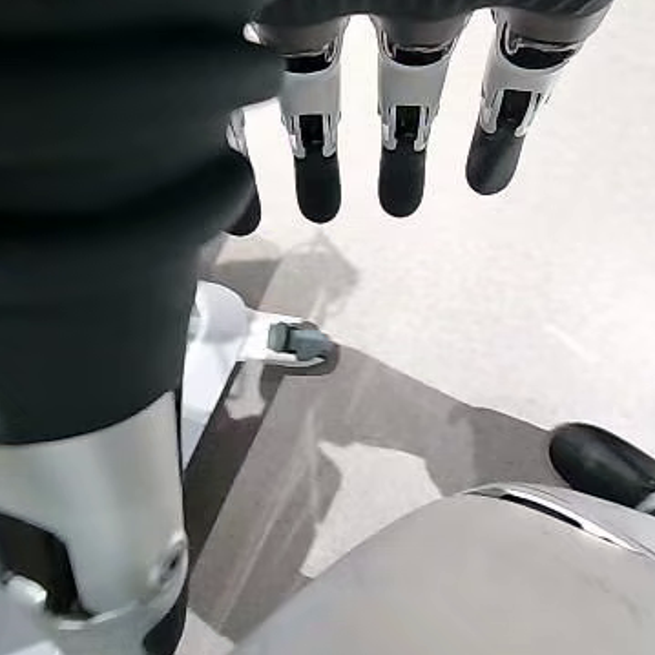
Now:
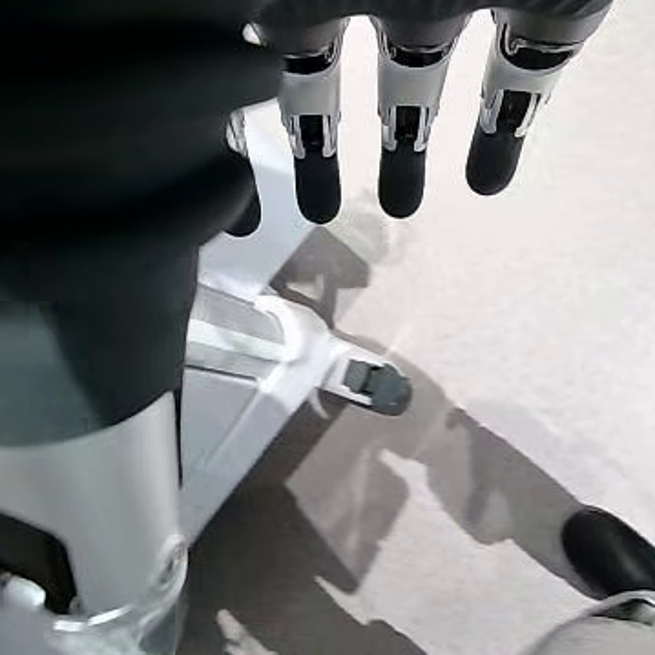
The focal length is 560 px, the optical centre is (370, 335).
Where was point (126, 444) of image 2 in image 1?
on the gripper
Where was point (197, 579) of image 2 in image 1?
hidden
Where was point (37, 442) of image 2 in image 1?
on the gripper
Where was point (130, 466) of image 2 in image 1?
on the gripper
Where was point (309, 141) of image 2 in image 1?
on the gripper
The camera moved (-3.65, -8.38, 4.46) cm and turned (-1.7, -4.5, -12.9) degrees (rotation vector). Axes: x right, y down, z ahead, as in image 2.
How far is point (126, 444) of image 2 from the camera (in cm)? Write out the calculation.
Match in image 1: it moves with the camera, so can't triangulate
Depth ~ 6.9 cm
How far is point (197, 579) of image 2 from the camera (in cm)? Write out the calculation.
Match in image 1: hidden, so can't triangulate
Depth ~ 78.3 cm
